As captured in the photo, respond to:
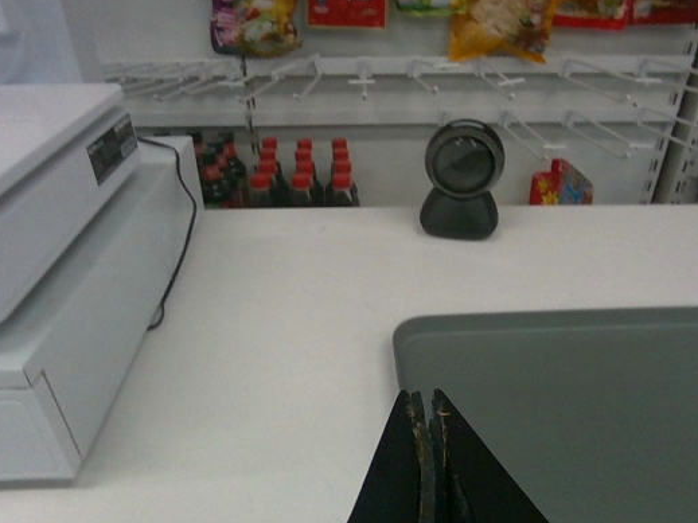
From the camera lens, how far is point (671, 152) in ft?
3.863

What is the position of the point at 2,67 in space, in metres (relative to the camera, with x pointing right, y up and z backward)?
(-0.341, 0.191, -0.554)

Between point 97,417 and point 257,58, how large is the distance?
823 millimetres

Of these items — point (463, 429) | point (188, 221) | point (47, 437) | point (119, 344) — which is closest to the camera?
point (463, 429)

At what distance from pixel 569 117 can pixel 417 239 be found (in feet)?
2.134

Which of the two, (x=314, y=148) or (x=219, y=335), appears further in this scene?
(x=314, y=148)

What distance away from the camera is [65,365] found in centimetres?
34.4

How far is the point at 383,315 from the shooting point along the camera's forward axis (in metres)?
0.523

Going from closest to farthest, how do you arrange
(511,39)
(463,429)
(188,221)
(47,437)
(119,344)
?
(463,429), (47,437), (119,344), (188,221), (511,39)

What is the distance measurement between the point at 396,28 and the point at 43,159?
0.821 meters

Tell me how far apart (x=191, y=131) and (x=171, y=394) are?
0.807 meters

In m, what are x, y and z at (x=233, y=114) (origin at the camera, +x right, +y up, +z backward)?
(-0.231, 0.294, -1.110)

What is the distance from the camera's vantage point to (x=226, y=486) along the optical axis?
1.176 feet

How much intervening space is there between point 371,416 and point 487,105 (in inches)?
34.06

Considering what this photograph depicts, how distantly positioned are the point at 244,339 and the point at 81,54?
1.170 ft

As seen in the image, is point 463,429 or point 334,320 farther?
point 334,320

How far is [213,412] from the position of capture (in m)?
0.417

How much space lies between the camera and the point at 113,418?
1.347ft

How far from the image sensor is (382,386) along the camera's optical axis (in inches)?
17.21

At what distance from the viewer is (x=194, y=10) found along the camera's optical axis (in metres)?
1.019

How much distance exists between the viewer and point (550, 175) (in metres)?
1.127

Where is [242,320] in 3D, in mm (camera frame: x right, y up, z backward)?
(-101, -57, -518)
